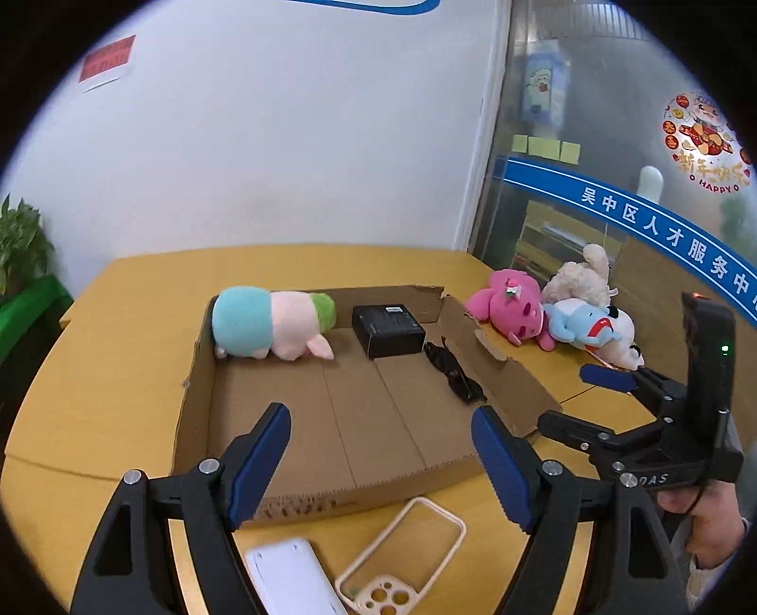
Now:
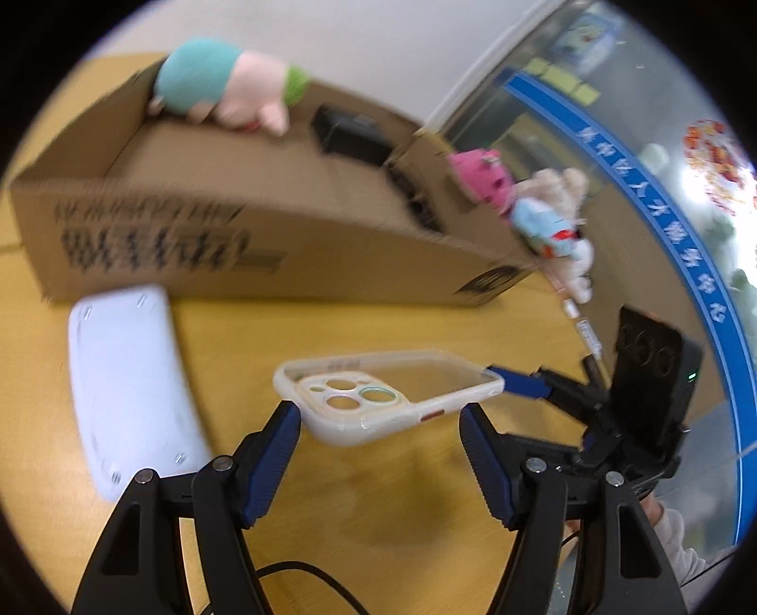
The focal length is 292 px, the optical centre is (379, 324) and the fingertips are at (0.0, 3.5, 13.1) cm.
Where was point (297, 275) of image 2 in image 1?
[370, 503]
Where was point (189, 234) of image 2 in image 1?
[300, 506]
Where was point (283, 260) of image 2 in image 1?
[359, 502]
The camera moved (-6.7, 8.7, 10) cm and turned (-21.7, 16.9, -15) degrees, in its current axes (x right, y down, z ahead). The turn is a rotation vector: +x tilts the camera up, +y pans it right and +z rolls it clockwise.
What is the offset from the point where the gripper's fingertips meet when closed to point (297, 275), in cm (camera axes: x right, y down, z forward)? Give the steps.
Same point in image 1: (370, 503)
Lens distortion: too large to triangulate
Estimated depth ≈ 17.4 cm
Right of the camera ≈ -5.1 cm
Down from the camera ≈ -3.1 cm
From the fingertips = (right, down, depth) − fingertips = (-5.1, -3.1, 17.4) − (0.0, 3.5, 13.1) = (-5.1, -6.6, 4.3) cm
Is that point where the fingertips would close? no
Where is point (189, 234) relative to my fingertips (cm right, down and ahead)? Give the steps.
Same point in image 1: (300, 506)
Lens distortion: too large to triangulate
Estimated depth ≈ 11.3 cm
Right of the camera ≈ -9.1 cm
Down from the camera ≈ -4.3 cm
From the fingertips = (right, down, depth) − fingertips = (-9.1, -4.3, 11.3) − (0.0, 3.5, 13.1) = (-9.1, -7.8, -1.8) cm
Is that point where the fingertips would close? no
